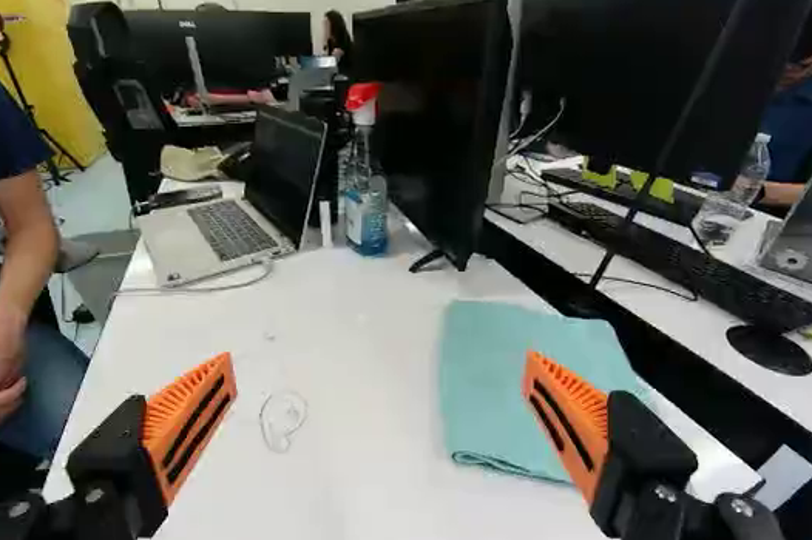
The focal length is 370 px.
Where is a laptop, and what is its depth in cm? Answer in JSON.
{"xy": [224, 232], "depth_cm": 70.2}
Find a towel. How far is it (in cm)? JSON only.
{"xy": [513, 397], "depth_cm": 38.4}
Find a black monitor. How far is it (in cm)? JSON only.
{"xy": [439, 111], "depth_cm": 51.5}
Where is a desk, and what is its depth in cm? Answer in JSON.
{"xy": [351, 528], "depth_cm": 28.6}
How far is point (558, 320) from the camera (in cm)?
48.2
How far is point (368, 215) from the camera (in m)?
0.613
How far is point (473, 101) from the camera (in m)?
0.438
